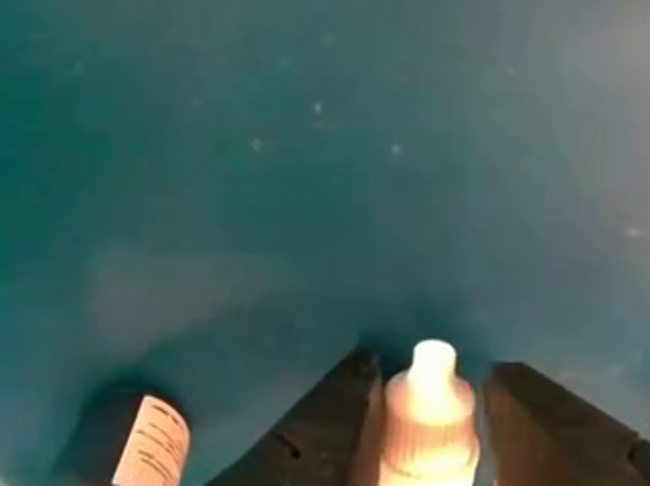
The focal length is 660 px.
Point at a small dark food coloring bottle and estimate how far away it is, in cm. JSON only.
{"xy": [116, 476], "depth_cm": 9.5}
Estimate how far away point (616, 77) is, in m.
0.091
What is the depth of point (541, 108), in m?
0.093
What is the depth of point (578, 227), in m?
0.102
